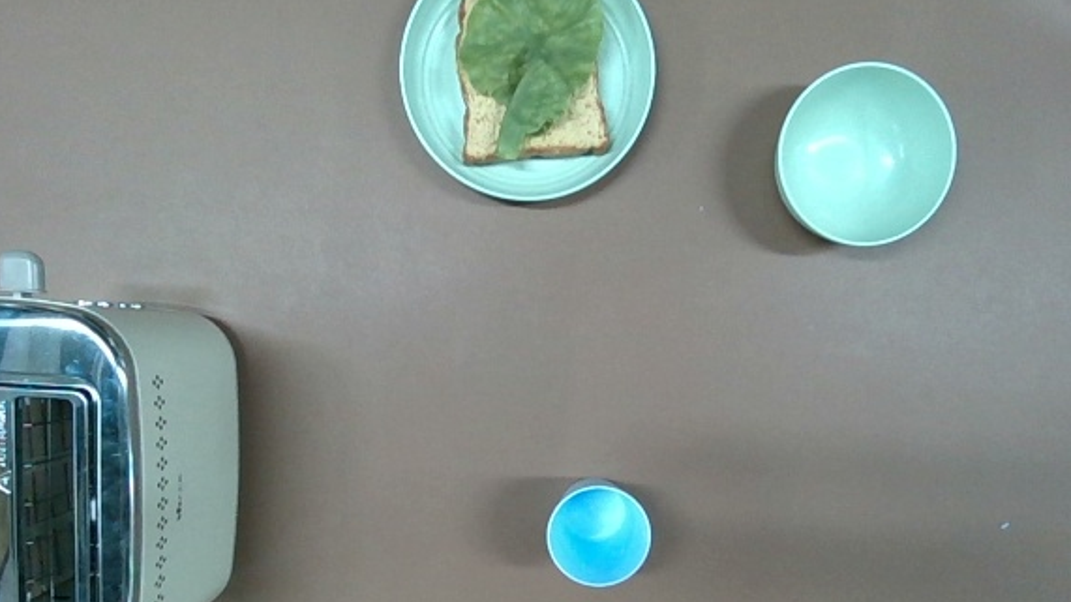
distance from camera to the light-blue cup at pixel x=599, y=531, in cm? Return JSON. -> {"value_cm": 61.0}
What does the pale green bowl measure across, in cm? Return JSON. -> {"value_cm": 13.2}
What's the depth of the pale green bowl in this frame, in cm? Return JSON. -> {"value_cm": 57.9}
